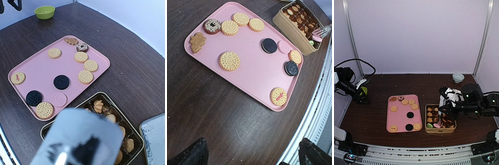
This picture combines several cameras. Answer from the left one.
- How much should the claw move across and up or down to aim at the silvery lid near (161, 132)? Roughly is fine. Answer in a sentence.
- Move 29 cm to the right and 16 cm down to align with the silvery lid near (161, 132).
- Ignoring left-right and up-down, how far ahead of the fingers along the approach axis is the silvery lid near (161, 132)? Roughly is fine. Tell me briefly.
- About 11 cm.
